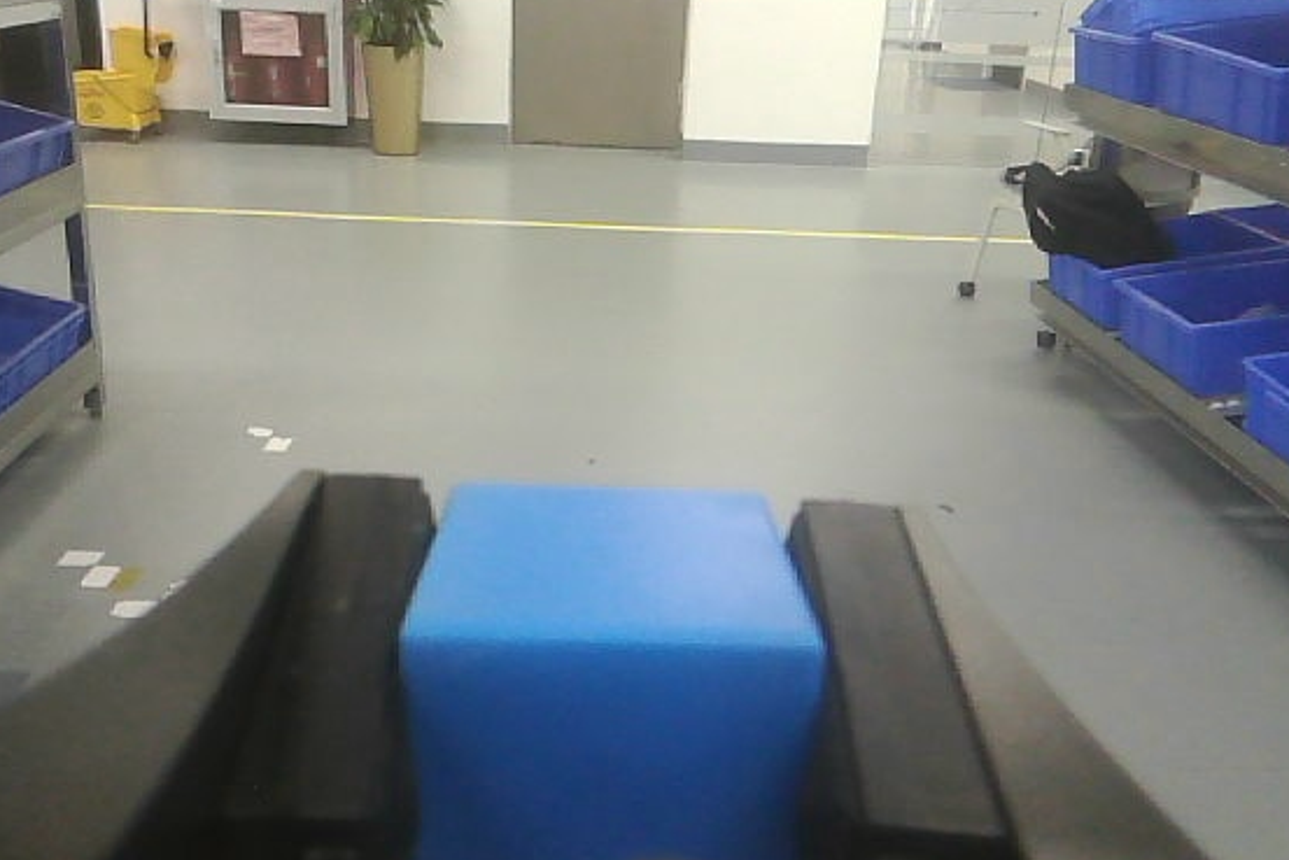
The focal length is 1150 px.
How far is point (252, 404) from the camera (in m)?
2.660
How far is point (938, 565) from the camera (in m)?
0.101
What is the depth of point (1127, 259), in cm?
272.6
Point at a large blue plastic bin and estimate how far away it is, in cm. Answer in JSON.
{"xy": [1252, 299], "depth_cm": 260.6}
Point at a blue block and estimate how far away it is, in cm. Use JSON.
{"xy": [616, 656], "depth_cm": 8.7}
